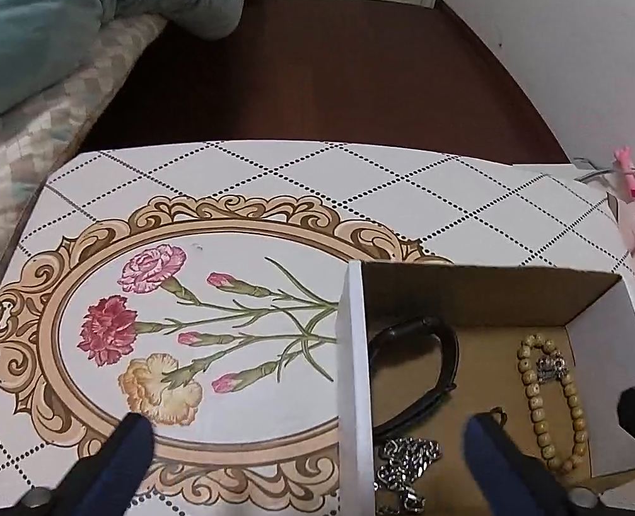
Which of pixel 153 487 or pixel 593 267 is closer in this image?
pixel 153 487

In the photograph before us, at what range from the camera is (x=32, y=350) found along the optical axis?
20.5 centimetres

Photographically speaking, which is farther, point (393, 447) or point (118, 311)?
point (118, 311)

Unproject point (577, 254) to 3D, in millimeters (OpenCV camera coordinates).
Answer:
(224, -10, 281)

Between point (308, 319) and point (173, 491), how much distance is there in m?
0.129

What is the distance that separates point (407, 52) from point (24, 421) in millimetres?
1596

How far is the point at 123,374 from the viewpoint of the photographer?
0.204m

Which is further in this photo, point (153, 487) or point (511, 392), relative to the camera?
point (511, 392)

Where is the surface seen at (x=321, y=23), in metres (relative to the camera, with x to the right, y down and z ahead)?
(0.026, -1.032, 1.477)

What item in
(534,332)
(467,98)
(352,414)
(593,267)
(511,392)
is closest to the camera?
(352,414)

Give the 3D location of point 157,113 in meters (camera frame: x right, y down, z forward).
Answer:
(-0.470, -0.448, 1.042)

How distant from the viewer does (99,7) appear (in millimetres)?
384

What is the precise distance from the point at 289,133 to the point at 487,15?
109.6 cm

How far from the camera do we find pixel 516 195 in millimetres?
311

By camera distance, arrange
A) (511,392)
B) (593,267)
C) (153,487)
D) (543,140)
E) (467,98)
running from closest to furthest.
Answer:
(153,487) < (511,392) < (593,267) < (543,140) < (467,98)

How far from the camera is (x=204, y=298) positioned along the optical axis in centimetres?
23.6

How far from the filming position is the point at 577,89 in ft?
2.805

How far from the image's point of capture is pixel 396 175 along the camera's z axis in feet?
1.014

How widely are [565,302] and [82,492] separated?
0.844 feet

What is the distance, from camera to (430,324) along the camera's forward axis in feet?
0.656

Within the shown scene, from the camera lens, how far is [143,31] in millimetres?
554

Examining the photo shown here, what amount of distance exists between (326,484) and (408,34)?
1.756 metres

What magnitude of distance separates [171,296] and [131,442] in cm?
15.9
